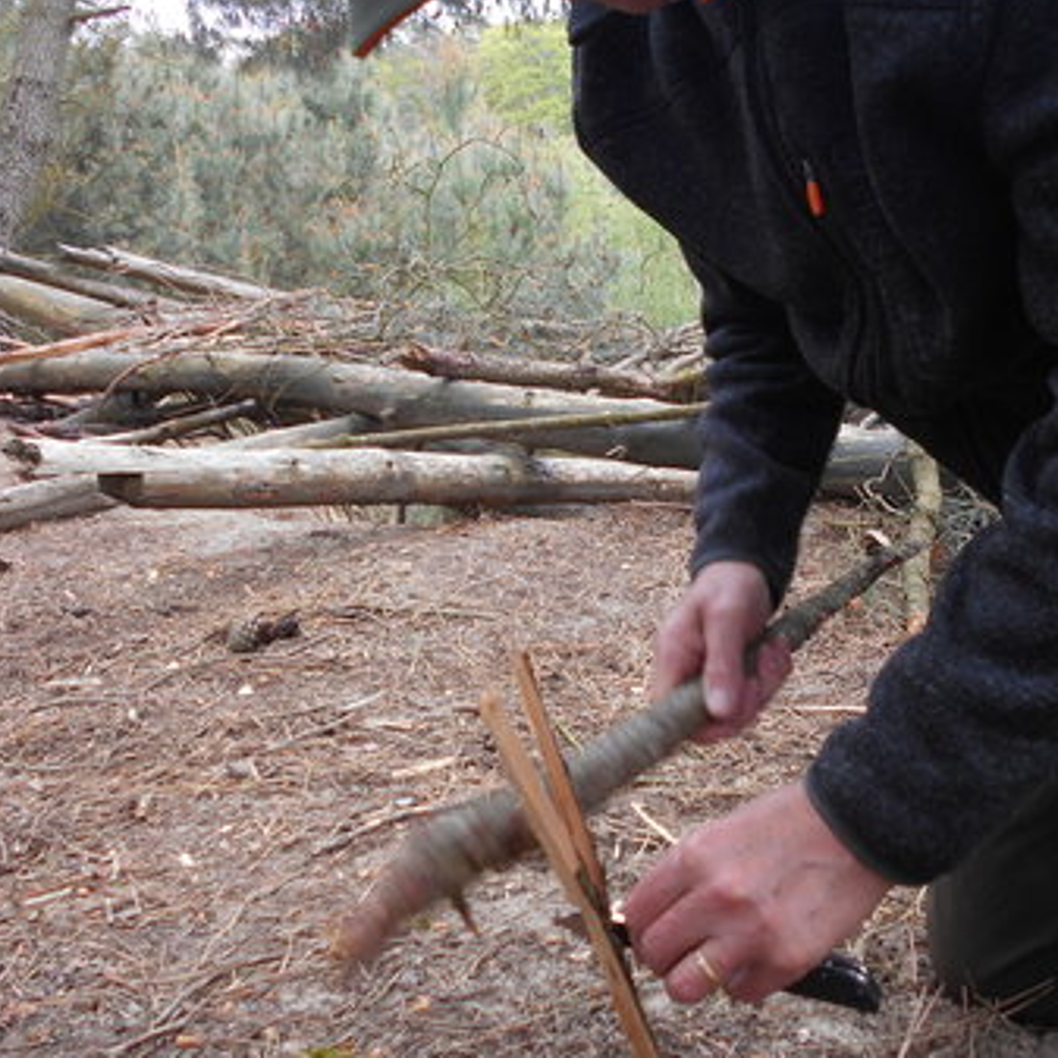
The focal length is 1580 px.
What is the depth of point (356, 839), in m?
1.26
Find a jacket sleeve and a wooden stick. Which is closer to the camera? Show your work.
Jacket sleeve: at (758, 434), depth ≈ 112.7 cm
Wooden stick: at (591, 786), depth ≈ 90.2 cm
Comparison: 90.2 < 112.7
Closer to the camera: wooden stick
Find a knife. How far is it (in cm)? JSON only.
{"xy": [814, 984], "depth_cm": 100.8}
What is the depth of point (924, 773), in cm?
84.7
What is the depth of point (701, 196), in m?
1.03
